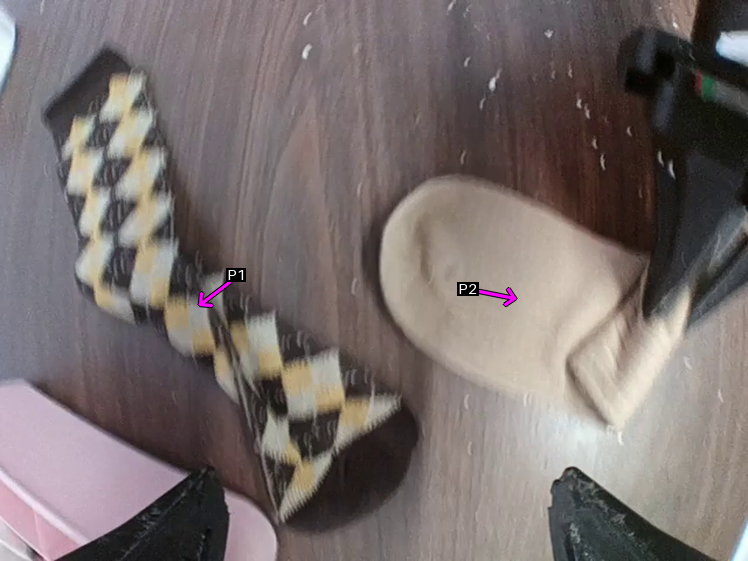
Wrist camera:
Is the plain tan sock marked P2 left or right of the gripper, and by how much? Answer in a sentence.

Measured left/right from the fingertips, the plain tan sock marked P2 sits 2.1 inches right.

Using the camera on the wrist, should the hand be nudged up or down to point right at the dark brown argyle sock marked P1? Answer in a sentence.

The gripper, to aim squarely at the dark brown argyle sock marked P1, must move in the image up.

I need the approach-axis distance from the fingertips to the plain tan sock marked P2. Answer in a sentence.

The approach-axis offset between the TCP and the plain tan sock marked P2 is 3.2 inches.

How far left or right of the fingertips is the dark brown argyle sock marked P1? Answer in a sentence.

The lateral move that lines the hand up with the dark brown argyle sock marked P1 is 3.1 inches left.

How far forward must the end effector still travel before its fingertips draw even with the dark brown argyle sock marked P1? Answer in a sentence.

The forward distance from the fingertips along the gripper's pointing direction to the dark brown argyle sock marked P1 is 2.8 inches.

